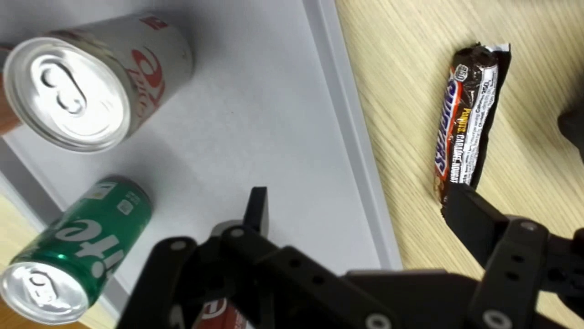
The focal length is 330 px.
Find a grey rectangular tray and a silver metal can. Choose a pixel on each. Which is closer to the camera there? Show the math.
Grey rectangular tray: at (273, 128), depth: about 26.9 cm
Silver metal can: at (114, 77), depth: about 14.6 cm
Compare the depths: 14.6 < 26.9
Closer: silver metal can
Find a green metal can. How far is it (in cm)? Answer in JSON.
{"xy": [87, 247], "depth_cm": 22.1}
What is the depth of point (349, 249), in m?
0.326
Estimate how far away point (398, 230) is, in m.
0.318
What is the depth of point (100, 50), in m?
0.146
